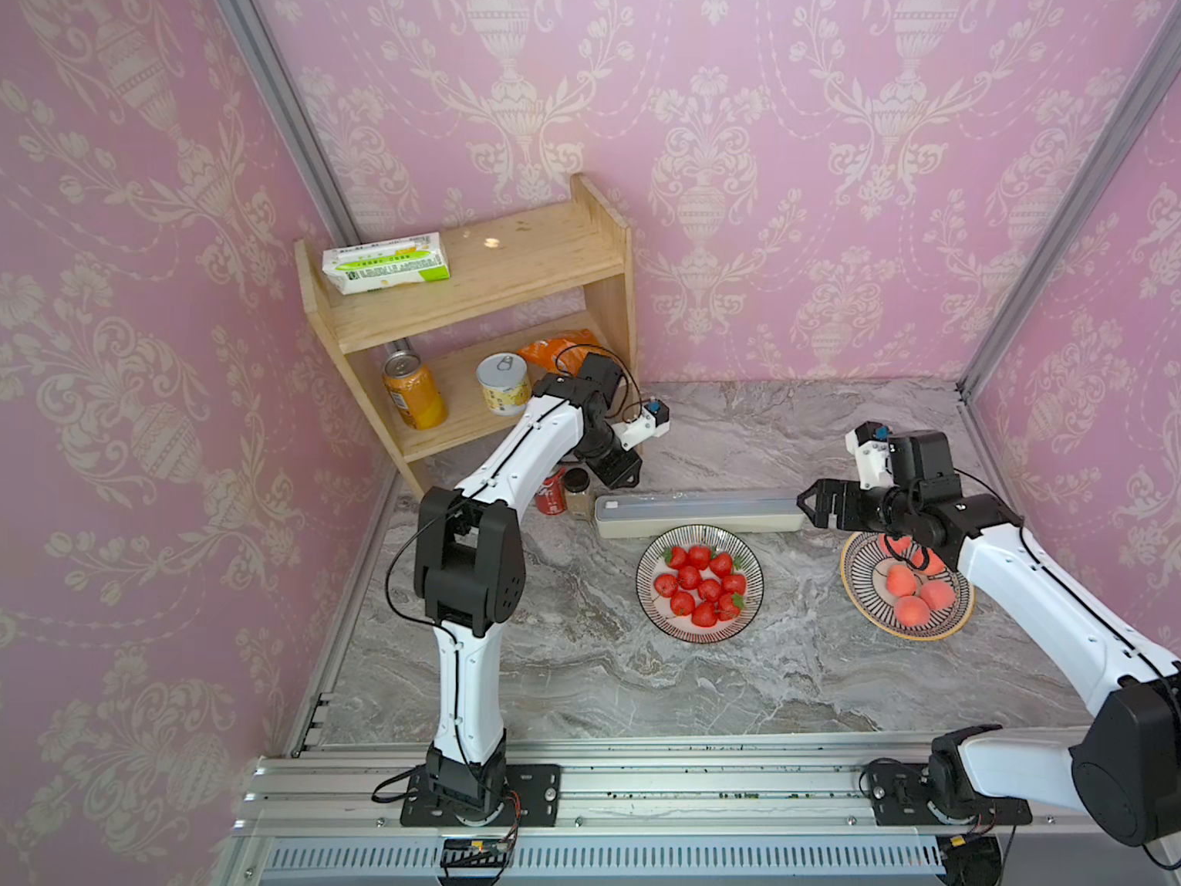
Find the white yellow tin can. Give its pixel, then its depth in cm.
(503, 378), 86.4 cm
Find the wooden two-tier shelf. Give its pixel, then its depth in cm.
(449, 339), 117.0 cm
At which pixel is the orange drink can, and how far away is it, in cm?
(413, 387), 80.1 cm
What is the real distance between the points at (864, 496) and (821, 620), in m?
0.263
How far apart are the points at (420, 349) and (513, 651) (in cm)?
66.3
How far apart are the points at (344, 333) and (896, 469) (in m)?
0.685
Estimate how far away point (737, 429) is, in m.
1.161
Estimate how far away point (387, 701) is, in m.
0.838
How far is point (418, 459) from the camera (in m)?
0.855
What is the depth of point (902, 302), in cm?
109.9
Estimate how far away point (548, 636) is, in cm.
89.2
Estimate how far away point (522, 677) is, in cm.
85.6
